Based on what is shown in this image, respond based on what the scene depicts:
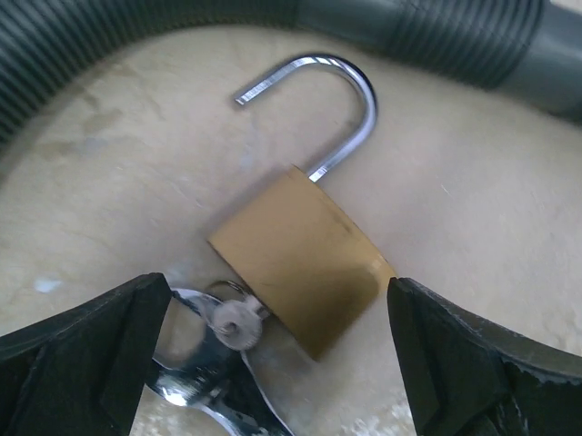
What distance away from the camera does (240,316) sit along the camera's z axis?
164 mm

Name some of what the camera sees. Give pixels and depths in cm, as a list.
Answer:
- key (235, 321): 16.2 cm
- brass padlock (301, 268): 16.3 cm
- table (523, 227): 19.6 cm

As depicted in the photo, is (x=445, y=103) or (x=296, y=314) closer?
(x=296, y=314)

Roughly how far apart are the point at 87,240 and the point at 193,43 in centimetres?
10.4

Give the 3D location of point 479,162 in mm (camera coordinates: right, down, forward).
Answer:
(97, -29, 200)

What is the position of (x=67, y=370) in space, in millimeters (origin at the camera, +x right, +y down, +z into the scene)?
(-50, 34, 87)

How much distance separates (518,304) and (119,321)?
17.8cm

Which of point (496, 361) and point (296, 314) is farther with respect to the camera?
point (296, 314)

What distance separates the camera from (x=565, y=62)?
16.7cm

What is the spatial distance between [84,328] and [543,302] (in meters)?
0.200

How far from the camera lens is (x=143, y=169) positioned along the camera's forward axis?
0.174 metres

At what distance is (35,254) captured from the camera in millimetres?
161

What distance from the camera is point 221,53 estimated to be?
0.625ft

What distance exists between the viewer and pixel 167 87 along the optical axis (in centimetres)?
18.3

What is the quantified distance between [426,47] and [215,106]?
0.099m

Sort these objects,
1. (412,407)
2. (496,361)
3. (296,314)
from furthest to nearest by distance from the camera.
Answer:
(296,314) → (412,407) → (496,361)

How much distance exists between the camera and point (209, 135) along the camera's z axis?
18.2 cm

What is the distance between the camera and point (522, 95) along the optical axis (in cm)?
18.6
